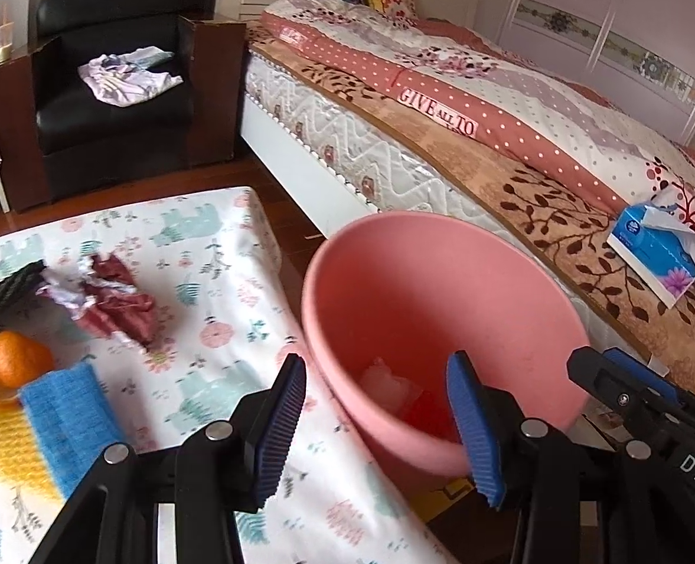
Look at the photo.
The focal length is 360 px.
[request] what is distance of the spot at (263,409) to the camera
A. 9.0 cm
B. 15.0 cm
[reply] A
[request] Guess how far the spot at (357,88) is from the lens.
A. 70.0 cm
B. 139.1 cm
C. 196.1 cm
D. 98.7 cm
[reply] A
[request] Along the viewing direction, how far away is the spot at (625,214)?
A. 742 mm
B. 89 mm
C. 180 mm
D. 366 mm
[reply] D
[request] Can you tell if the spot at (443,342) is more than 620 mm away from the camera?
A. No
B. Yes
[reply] A
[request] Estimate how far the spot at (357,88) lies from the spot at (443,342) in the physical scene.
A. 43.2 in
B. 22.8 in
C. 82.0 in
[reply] B
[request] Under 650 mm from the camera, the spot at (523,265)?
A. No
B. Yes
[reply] B
